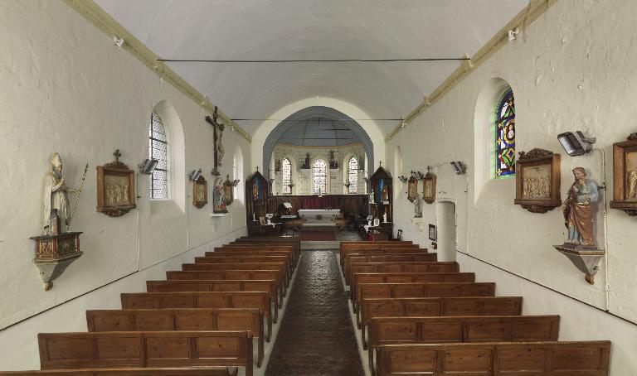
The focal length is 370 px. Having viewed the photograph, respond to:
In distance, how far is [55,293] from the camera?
507cm

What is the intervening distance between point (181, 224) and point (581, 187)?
838 centimetres

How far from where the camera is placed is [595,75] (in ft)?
15.1

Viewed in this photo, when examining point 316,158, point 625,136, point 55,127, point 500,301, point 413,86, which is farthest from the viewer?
point 316,158

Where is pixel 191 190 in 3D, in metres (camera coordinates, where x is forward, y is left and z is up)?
(10.09, 3.50, -0.08)

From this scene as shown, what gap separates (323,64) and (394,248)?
7.20 metres

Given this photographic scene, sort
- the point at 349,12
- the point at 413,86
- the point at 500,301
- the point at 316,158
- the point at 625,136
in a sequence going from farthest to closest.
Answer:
1. the point at 316,158
2. the point at 413,86
3. the point at 349,12
4. the point at 500,301
5. the point at 625,136

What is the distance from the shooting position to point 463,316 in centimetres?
514

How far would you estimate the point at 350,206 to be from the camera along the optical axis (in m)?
26.4

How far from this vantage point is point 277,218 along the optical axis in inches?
858

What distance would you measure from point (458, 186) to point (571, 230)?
445 centimetres

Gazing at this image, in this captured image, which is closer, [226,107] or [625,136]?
[625,136]

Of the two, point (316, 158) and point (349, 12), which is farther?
point (316, 158)

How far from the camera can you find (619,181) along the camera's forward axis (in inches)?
161

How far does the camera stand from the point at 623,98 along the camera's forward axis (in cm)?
421

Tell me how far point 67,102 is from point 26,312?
2903mm

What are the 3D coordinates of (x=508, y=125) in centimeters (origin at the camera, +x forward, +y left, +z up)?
(733, -379, 125)

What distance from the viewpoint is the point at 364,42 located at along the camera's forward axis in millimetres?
10562

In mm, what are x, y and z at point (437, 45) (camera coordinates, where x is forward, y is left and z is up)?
(8578, -2777, 3319)

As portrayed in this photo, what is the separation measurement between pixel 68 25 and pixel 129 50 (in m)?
1.60

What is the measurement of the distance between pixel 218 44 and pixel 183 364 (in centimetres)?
740

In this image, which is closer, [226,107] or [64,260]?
[64,260]

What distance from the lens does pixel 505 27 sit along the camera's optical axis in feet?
21.3
